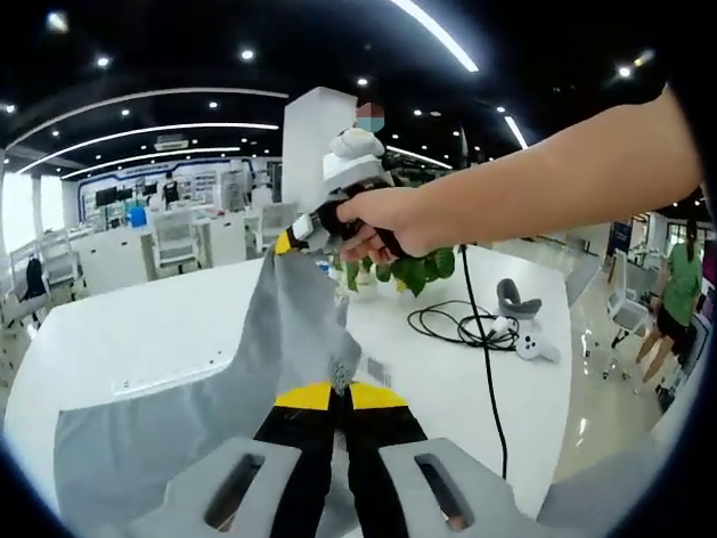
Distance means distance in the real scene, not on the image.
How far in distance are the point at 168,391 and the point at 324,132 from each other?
3.23m

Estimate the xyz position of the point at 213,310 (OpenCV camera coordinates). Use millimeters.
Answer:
(-395, 113, 570)

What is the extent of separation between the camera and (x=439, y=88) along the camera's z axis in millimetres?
2783

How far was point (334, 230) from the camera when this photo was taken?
274 mm

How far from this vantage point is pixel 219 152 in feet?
16.58

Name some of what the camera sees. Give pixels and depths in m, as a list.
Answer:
- grey towel (220, 382): 0.342 m

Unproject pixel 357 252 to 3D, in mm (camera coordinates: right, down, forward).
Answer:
(-1, -19, 283)

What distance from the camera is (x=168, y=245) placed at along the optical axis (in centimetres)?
186.4

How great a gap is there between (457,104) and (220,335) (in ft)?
14.49

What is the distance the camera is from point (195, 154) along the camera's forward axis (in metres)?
4.65

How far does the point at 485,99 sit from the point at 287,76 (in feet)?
10.01

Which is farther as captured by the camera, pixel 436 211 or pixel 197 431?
pixel 197 431

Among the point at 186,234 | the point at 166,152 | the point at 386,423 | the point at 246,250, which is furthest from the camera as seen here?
the point at 166,152

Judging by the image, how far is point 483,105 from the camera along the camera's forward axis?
9.602ft

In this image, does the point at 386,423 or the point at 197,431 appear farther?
the point at 197,431

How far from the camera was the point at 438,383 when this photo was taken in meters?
0.39

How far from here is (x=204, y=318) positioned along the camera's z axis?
20.73 inches

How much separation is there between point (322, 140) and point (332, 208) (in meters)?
3.04
